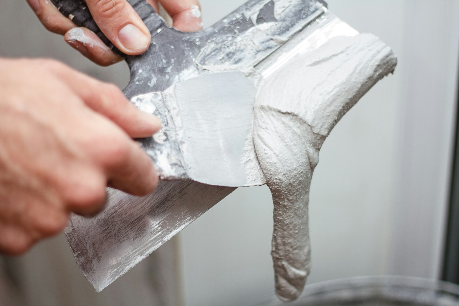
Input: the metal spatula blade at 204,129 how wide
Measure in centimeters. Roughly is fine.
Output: A gripper closing on the metal spatula blade at 204,129 needs an opening of about 6 cm.
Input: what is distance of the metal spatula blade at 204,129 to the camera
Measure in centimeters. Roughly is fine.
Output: The estimated depth of the metal spatula blade at 204,129 from the camera is 27 cm.
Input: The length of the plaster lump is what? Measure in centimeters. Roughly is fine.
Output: A ruler laid along the plaster lump would read about 16 cm.
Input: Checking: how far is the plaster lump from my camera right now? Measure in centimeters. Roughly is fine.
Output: The estimated depth of the plaster lump from the camera is 28 cm.
